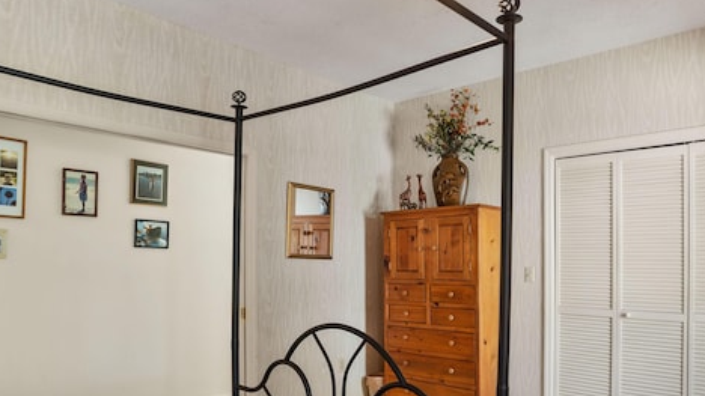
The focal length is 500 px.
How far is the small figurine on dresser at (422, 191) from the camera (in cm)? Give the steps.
Edges: (420, 173), (422, 208)
Real size: about 28.2 cm
Size in pixels = sqrt((422 - 420)^2 + (208 - 173)^2) = 35 px
Depth = focal length * real size / size in pixels = 500 * 28.2 / 35 = 402.9 cm
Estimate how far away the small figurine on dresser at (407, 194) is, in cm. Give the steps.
Edges: (407, 175), (412, 209)
Real size: about 27.9 cm
Size in pixels = sqrt((412 - 407)^2 + (209 - 175)^2) = 34 px
Depth = focal length * real size / size in pixels = 500 * 27.9 / 34 = 410.3 cm
